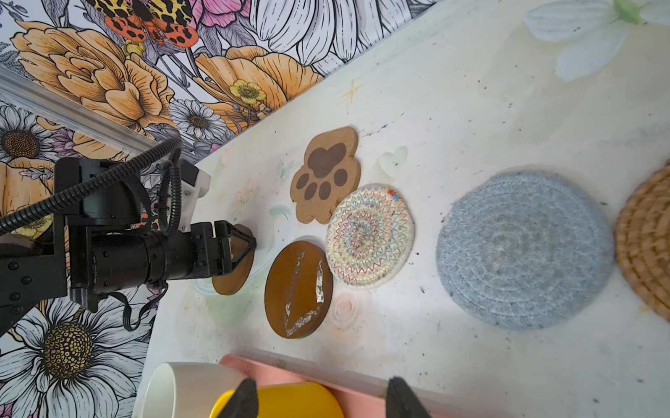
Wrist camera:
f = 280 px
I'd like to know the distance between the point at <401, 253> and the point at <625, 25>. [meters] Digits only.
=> 0.216
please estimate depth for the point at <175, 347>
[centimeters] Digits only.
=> 49.8
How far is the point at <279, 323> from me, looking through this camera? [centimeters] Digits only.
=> 32.8
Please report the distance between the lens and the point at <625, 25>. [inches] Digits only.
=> 8.6
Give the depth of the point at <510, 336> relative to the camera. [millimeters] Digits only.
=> 195
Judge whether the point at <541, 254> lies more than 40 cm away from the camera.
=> nope
